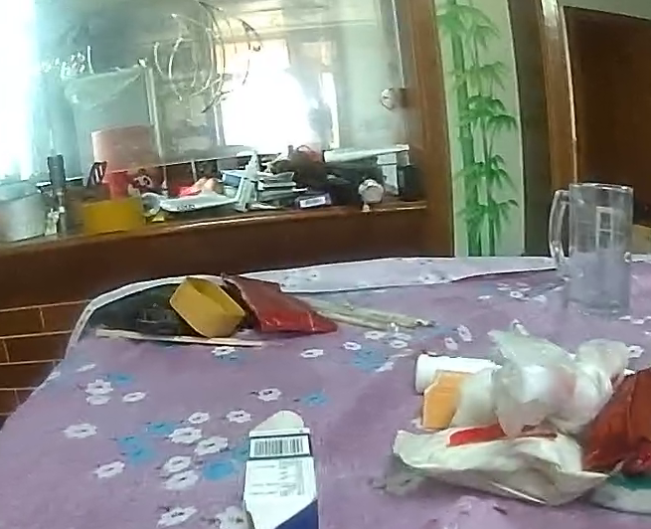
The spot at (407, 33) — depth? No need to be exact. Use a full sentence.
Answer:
Along the camera's viewing axis, the spot at (407, 33) is 108 cm out.
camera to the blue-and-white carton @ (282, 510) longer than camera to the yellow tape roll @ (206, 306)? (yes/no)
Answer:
No.
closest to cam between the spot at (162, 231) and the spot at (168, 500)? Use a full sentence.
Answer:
Comparing the spot at (162, 231) with the spot at (168, 500), the nearer to the camera is the spot at (168, 500).
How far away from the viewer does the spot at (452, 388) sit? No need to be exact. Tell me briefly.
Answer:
The camera depth at the spot at (452, 388) is 42 cm.
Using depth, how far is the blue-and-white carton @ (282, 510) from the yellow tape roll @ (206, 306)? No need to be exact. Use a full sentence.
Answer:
The blue-and-white carton @ (282, 510) and the yellow tape roll @ (206, 306) sit about 37 cm from each other.
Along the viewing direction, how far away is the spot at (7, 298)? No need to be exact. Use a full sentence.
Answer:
From the lens, the spot at (7, 298) is about 101 cm away.
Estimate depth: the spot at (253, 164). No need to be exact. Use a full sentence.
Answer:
From the lens, the spot at (253, 164) is about 107 cm away.
